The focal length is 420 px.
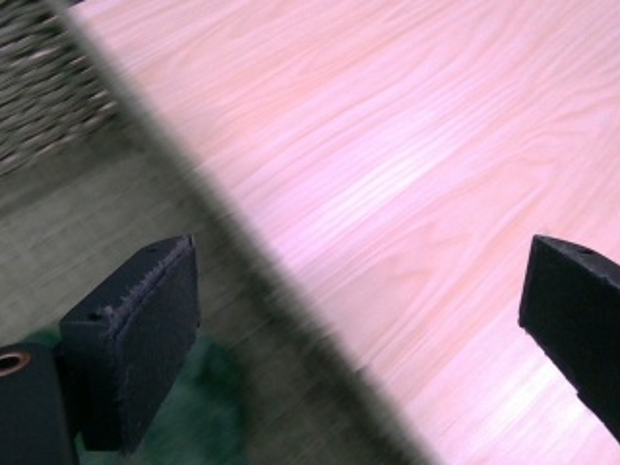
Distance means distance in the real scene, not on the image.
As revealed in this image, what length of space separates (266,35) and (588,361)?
353 millimetres

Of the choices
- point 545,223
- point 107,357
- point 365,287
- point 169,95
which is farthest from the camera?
point 169,95

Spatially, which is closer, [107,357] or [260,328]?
[107,357]

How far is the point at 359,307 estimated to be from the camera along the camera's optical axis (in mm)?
263

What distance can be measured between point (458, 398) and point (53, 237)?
0.270 meters

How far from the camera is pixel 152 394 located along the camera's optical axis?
76mm

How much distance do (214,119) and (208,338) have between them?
0.165 m

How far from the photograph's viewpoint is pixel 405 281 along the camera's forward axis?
27.1cm

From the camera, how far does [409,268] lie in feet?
0.901

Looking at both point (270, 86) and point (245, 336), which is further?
point (270, 86)

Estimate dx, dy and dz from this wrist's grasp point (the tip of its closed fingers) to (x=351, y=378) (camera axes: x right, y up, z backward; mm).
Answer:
(11, -77, -130)

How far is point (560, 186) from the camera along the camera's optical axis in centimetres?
30.5

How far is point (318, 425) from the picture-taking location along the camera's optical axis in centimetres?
23.3

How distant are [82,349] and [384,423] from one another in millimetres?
203

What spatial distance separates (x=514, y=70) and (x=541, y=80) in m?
0.024

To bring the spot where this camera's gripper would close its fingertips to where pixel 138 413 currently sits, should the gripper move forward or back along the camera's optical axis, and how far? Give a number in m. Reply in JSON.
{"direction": "back", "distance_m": 0.042}

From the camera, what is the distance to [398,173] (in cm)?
30.5

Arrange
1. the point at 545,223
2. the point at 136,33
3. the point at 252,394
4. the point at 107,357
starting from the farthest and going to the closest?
the point at 136,33, the point at 545,223, the point at 252,394, the point at 107,357

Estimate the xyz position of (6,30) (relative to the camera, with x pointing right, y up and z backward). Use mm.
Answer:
(-161, 108, -227)

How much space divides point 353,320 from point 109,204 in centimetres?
17.9

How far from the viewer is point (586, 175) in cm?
31.0

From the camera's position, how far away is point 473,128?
12.75 inches

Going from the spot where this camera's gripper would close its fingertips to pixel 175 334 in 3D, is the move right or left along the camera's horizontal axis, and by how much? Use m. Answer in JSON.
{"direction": "left", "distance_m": 0.041}

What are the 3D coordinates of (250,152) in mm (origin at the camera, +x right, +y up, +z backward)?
(-43, 59, -309)

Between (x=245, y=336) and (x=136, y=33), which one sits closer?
(x=245, y=336)

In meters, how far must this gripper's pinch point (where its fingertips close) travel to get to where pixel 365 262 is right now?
0.164

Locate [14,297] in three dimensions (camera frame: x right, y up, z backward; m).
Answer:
(-0.178, -0.039, -0.257)
